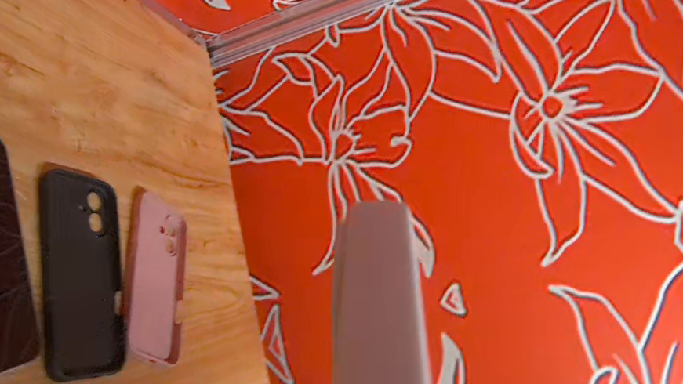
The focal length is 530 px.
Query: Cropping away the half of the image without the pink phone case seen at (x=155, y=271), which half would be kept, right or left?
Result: Left
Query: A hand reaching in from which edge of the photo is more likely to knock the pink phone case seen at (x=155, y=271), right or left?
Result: Left
